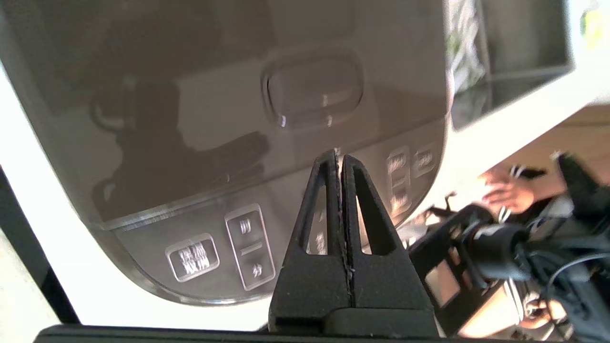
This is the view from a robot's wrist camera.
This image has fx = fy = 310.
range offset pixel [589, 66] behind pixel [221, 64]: 26 inches
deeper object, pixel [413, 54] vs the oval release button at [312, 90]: pixel [413, 54]
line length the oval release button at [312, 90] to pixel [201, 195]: 3 inches
